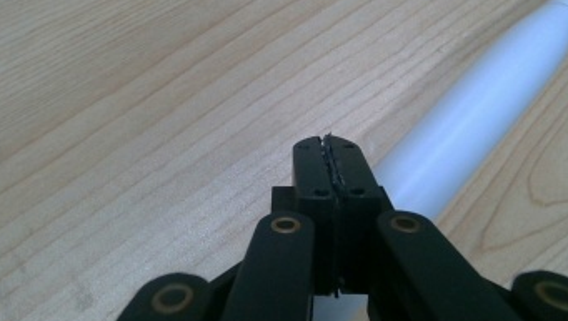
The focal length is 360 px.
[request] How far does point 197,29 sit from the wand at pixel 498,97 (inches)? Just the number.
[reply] 4.8
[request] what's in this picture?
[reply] a black robot gripper with its jaws closed is over a light wooden surface, with a smooth, pale bluish-white rod-shaped object lying beneath it.
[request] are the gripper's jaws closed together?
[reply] yes, the two jaws are pressed together.
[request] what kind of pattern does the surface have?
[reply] wood grain lines
